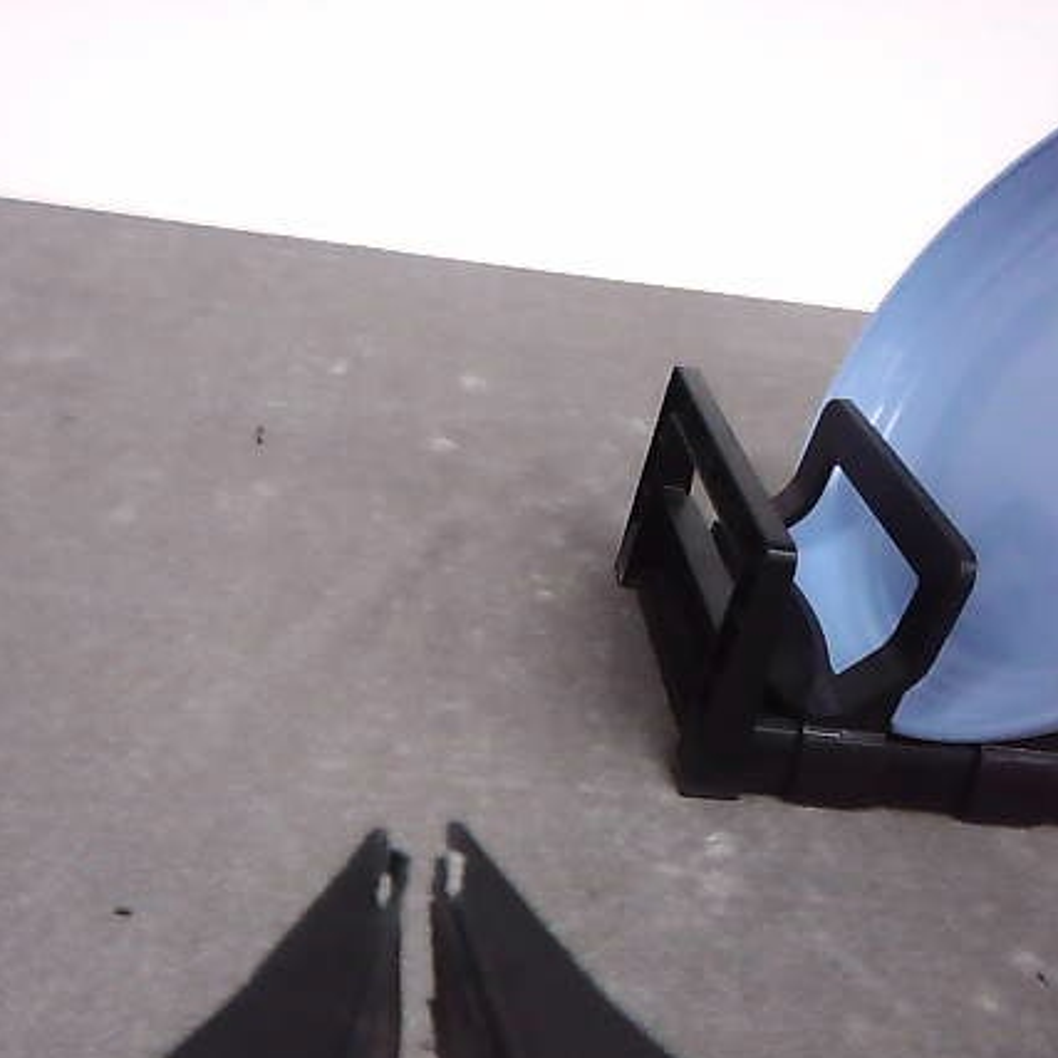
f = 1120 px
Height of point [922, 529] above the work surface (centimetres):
7.4
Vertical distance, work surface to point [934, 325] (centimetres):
9.5
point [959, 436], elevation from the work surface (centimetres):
7.0
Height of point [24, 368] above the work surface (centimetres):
0.0
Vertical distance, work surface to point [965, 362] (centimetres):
8.9
